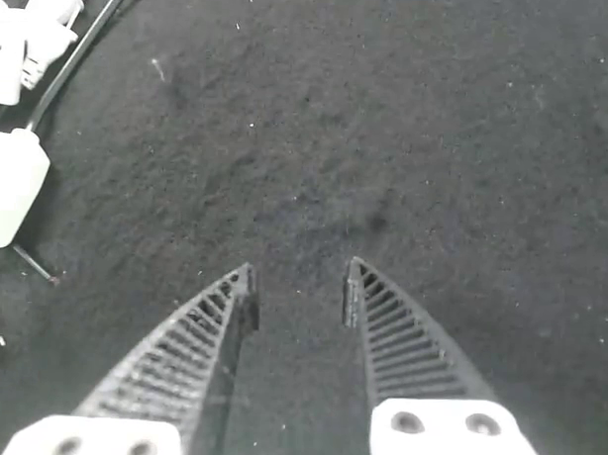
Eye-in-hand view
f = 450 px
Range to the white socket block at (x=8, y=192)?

That's 194 mm.

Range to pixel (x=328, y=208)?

That's 196 mm.

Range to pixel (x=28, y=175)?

That's 199 mm.

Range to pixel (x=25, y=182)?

That's 198 mm.

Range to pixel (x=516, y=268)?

That's 181 mm.

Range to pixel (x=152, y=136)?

That's 216 mm.

